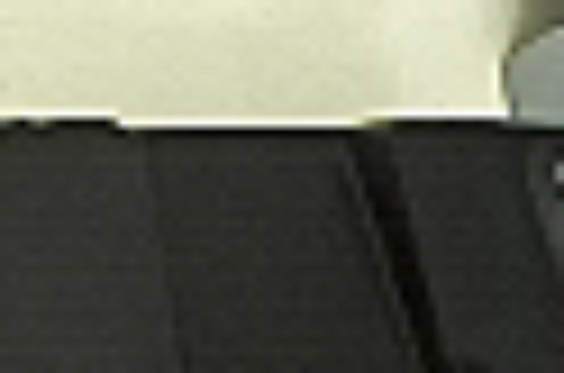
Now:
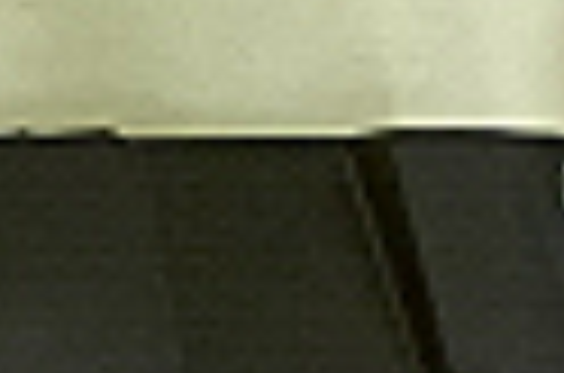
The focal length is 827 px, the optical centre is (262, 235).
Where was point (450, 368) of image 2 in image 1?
[448, 360]
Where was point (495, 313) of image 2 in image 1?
[493, 306]
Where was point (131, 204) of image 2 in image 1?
[130, 194]
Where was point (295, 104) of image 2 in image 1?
[295, 93]
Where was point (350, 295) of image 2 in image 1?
[348, 287]
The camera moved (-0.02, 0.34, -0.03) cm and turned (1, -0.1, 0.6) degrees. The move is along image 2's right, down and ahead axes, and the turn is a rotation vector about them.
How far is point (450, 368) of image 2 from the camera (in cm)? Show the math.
Same point in image 1: (448, 360)
Lens distortion: small
Without the rotation = (448, 360) rotated by (-1, 0.1, -0.6) degrees = (451, 373)
Parallax in y = 373 - 368 = 5 px, too small to triangulate
Estimated depth: about 57.0 cm
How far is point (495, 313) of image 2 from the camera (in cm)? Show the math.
Same point in image 1: (493, 306)
Lens distortion: small
Without the rotation = (493, 306) rotated by (-1, 0.1, -0.6) degrees = (496, 318)
Parallax in y = 318 - 313 = 5 px, too small to triangulate
Estimated depth: about 60.3 cm
